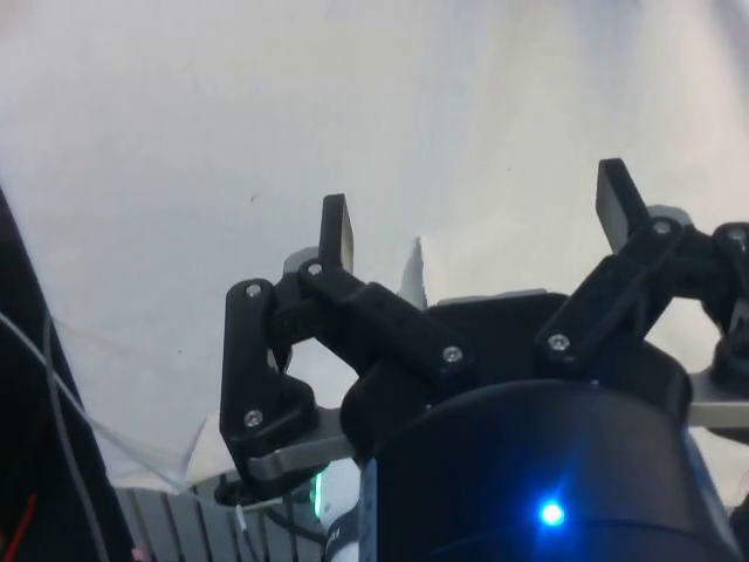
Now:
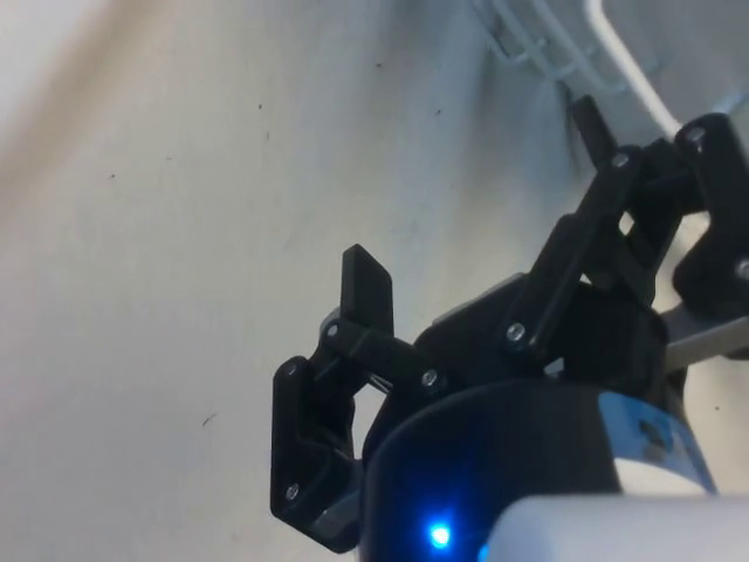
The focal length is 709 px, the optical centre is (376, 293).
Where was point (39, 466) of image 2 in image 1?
[102, 232]
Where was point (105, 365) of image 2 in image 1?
[153, 139]
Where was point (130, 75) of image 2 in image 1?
out of view
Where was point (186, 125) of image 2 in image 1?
out of view
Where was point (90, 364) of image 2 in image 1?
[139, 137]
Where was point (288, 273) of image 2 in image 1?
[327, 46]
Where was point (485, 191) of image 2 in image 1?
out of view
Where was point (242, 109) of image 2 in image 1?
out of view
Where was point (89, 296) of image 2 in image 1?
[131, 67]
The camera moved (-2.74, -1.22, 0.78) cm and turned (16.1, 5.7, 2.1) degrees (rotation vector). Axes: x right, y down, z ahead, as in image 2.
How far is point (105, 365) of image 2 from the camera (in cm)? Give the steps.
Same point in image 1: (153, 139)
Lens distortion: small
Without the rotation = (153, 139) rotated by (-16.1, -5.7, -2.1) degrees = (76, 349)
Parallax in x = 76 - 105 = -29 px
Pixels from centre = 76 - 376 = -300 px
Depth = (focal length · move right - pixels from centre · move ahead) / parallax = (709 · (-2.74) - (-300) · 0.78) / (-29) = (-1942.66 - (-234)) / (-29) = -1708.66 / (-29) = 58.9 cm
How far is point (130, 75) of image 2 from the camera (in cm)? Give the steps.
Same point in image 1: out of view, so can't triangulate
Estimated depth ≈ 49.6 cm
